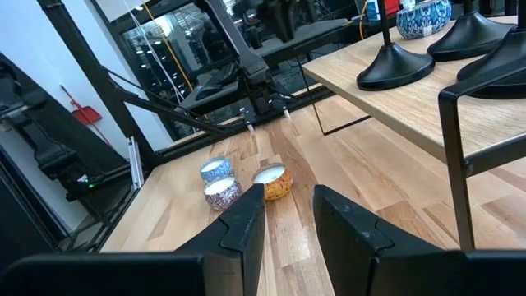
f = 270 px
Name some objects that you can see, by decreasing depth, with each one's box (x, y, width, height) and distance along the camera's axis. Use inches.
- blue patterned candle tin: [200, 156, 31, 27]; 20.5 in
- purple patterned candle tin: [204, 176, 38, 34]; 16.9 in
- orange patterned candle tin: [252, 163, 41, 38]; 15.7 in
- blue patterned candle tin: [396, 0, 56, 39]; 12.9 in
- black metal stand: [357, 0, 78, 90]; 9.3 in
- black metal stand: [427, 0, 87, 62]; 9.0 in
- wooden shelf: [303, 21, 223, 140]; 7.3 in
- black metal stand: [439, 59, 87, 192]; 5.1 in

